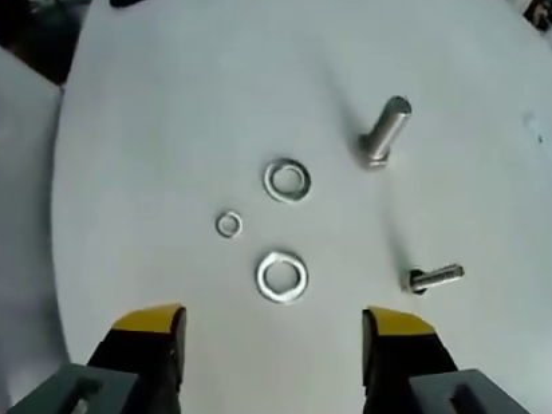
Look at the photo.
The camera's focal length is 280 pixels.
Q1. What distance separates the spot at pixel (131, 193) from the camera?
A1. approximately 7.9 inches

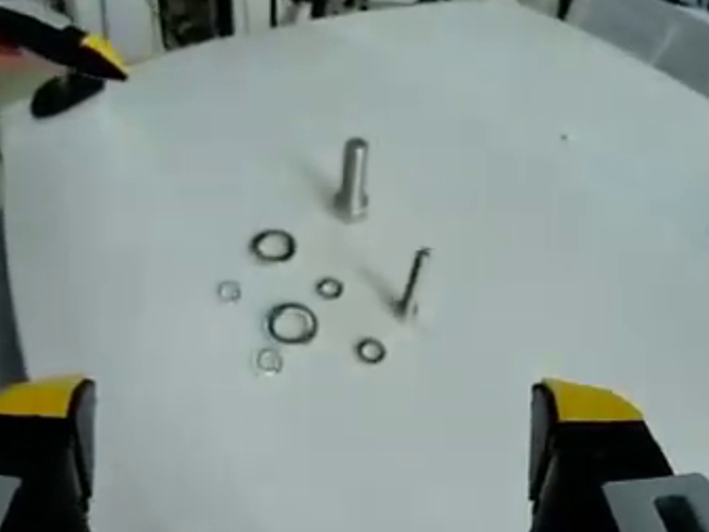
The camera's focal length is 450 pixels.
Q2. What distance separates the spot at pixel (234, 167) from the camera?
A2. approximately 15.7 inches

